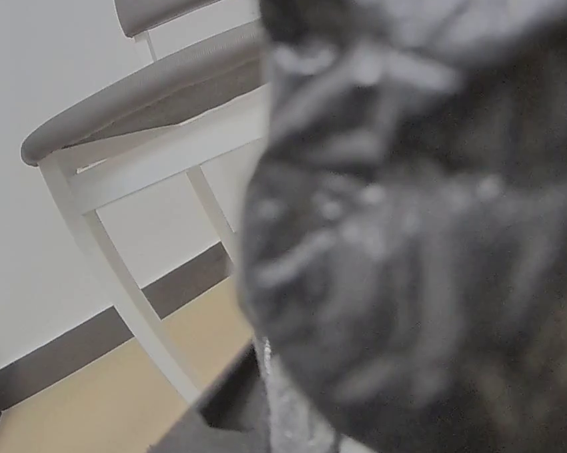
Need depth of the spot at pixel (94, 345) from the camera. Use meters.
0.83 meters.

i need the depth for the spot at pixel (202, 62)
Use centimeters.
26 centimeters.

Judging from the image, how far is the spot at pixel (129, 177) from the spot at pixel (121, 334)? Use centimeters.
68 centimeters.

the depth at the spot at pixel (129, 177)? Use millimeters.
317 millimeters.

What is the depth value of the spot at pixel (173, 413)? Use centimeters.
57 centimeters.

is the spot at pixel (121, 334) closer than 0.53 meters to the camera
No.

